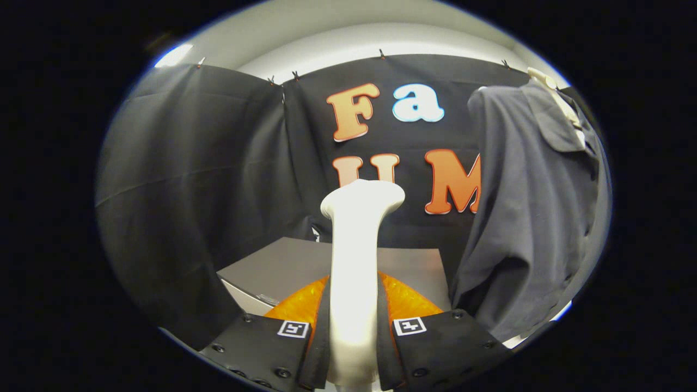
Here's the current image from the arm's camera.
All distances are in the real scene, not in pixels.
From the spot at (316, 85) to the spot at (432, 87) it is 654 mm.
Of the spot at (251, 197) and the spot at (476, 239), the one farther from the camera is the spot at (251, 197).
The spot at (432, 87) has a depth from the camera of 622 mm.
